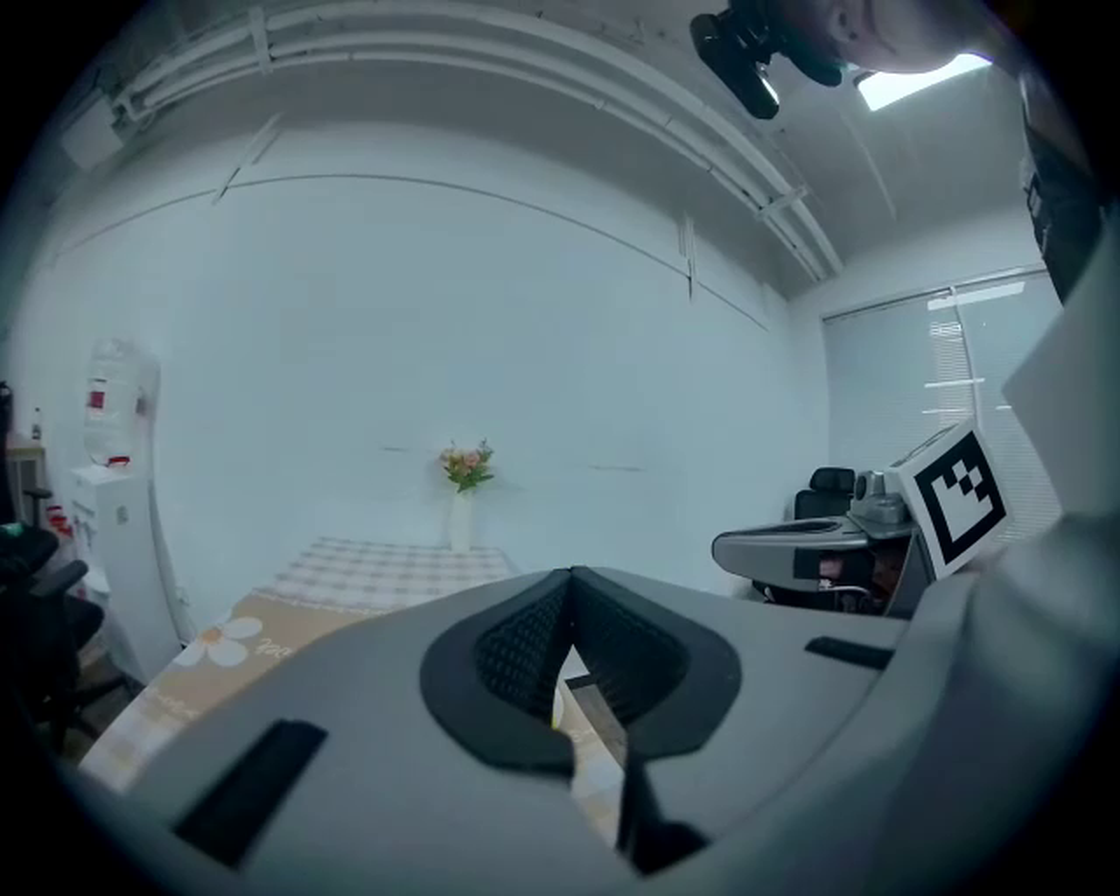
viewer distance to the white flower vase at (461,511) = 778 mm.
